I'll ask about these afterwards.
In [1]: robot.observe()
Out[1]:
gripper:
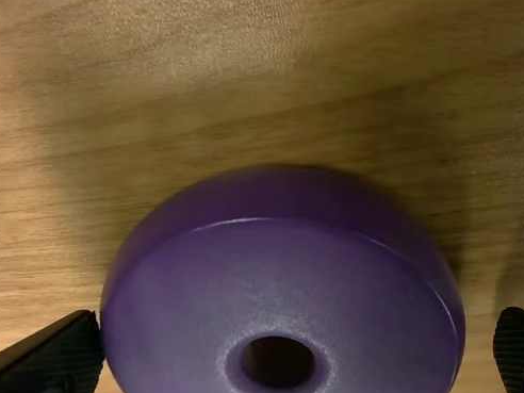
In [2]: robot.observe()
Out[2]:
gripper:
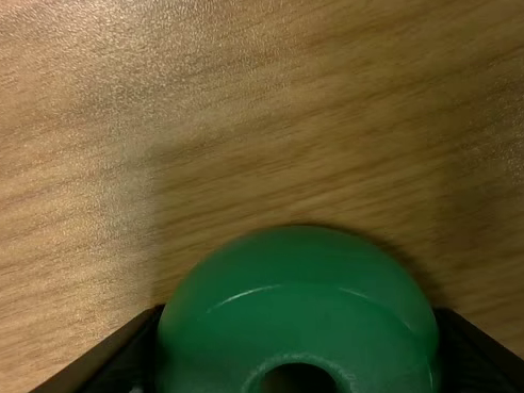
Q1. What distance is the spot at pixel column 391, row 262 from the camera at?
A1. The spot at pixel column 391, row 262 is at a depth of 8.2 cm.

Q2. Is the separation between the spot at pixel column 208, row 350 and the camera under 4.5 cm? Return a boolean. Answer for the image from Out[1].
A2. false

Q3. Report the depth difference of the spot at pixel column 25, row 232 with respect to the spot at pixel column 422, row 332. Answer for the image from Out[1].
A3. The additional distance from the camera to the spot at pixel column 25, row 232, beyond the spot at pixel column 422, row 332, is 2.3 cm.

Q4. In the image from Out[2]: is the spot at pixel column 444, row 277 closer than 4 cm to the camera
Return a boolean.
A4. false

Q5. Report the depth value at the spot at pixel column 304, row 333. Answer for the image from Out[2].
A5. The distance from the camera to the spot at pixel column 304, row 333 is 7.4 cm.

